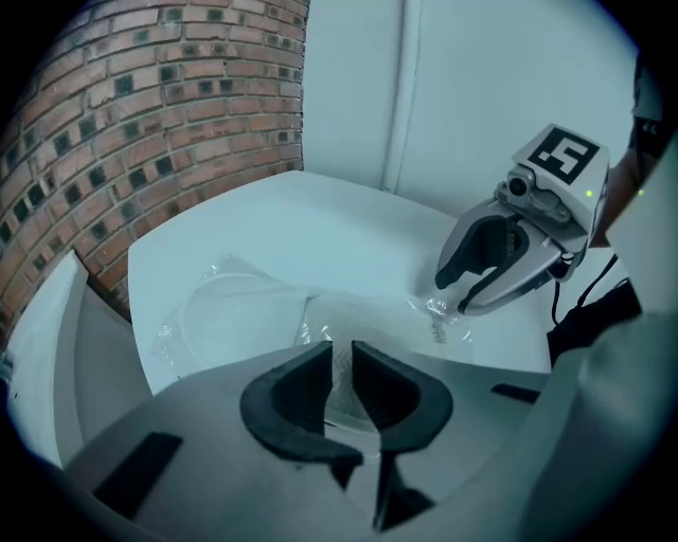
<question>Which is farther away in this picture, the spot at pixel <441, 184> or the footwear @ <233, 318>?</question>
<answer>The spot at pixel <441, 184>.</answer>
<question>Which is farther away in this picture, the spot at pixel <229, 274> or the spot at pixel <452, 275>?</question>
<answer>The spot at pixel <229, 274>.</answer>
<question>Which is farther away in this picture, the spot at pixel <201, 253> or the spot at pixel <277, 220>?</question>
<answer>The spot at pixel <277, 220>.</answer>
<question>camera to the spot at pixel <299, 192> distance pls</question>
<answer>39.5 cm.</answer>
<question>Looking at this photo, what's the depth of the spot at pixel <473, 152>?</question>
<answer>30.0 cm.</answer>
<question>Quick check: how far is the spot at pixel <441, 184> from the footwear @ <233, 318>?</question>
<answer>56.9 cm.</answer>
